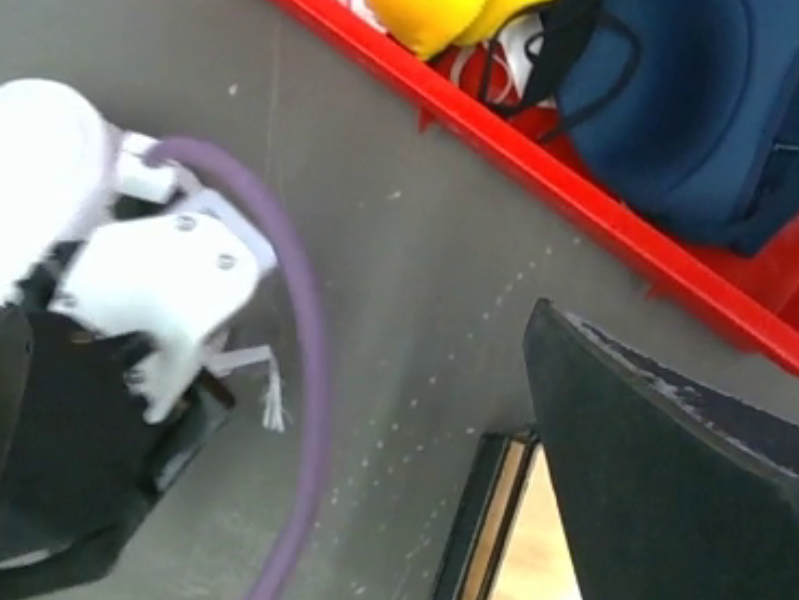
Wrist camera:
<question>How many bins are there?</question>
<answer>There is one bin.</answer>
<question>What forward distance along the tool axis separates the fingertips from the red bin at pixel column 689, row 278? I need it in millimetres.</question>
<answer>About 129 mm, forward only.</answer>
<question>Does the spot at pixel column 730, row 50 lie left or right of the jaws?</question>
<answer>Right.</answer>
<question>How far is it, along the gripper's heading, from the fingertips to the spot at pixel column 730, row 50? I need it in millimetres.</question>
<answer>212 mm from the fingertips.</answer>
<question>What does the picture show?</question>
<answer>A robot gripper with a cable reaches over a scuffed grey surface, beside a red bin holding blue, yellow and black items.</answer>
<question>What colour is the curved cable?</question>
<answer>Purple</answer>
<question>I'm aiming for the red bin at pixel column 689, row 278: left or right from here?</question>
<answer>The answer is right.</answer>
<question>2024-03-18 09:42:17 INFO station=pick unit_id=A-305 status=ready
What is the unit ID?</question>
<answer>The unit ID is A-305.</answer>
